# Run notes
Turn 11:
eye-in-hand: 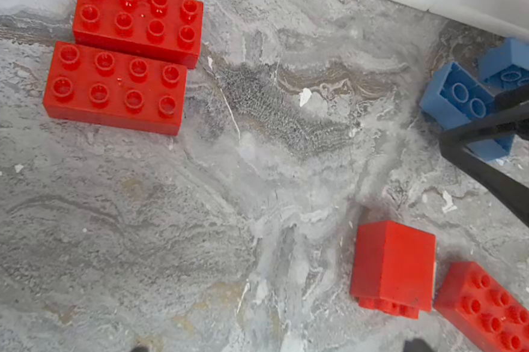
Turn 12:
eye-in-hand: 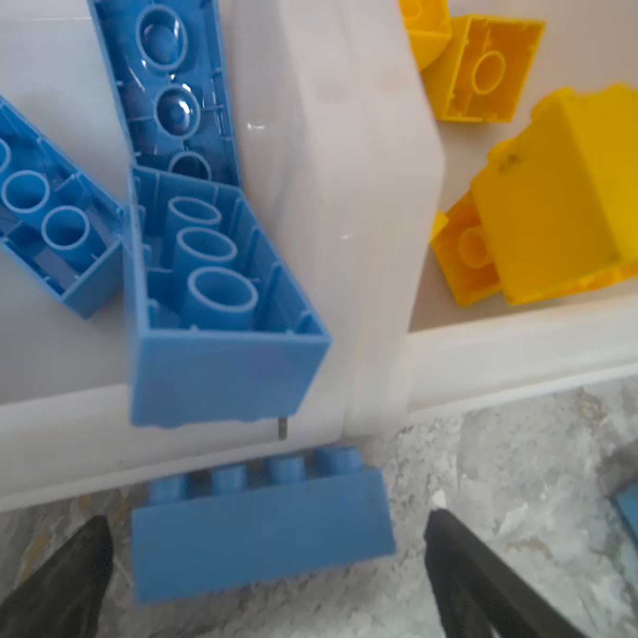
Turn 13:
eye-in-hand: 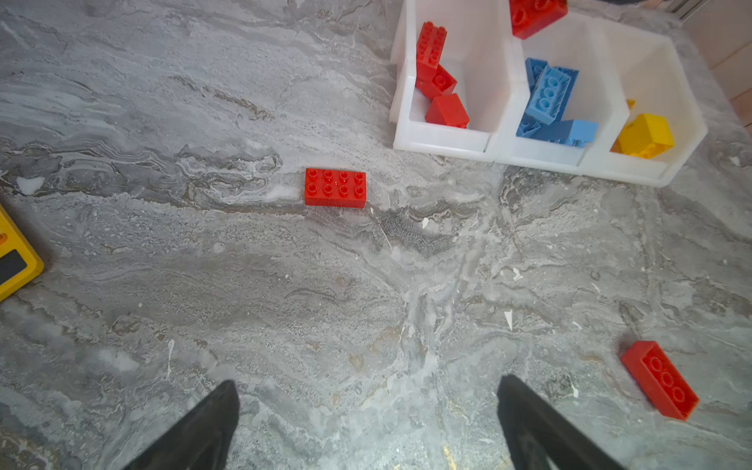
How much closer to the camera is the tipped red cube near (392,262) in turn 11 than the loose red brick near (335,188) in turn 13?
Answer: 0.062 meters
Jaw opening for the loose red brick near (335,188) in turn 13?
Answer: roughly 0.036 meters
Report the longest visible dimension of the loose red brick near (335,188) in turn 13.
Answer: roughly 0.063 meters
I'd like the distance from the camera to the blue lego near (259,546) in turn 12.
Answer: roughly 0.086 meters
